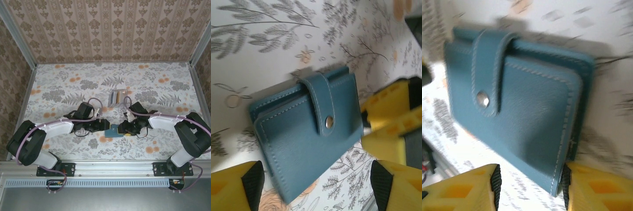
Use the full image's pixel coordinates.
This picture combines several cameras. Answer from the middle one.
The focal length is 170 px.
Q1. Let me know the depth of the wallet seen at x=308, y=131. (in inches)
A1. Approximately 5.0 inches.

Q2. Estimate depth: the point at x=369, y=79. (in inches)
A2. Approximately 8.3 inches.

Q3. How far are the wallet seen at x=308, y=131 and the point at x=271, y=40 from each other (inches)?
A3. Approximately 2.7 inches.

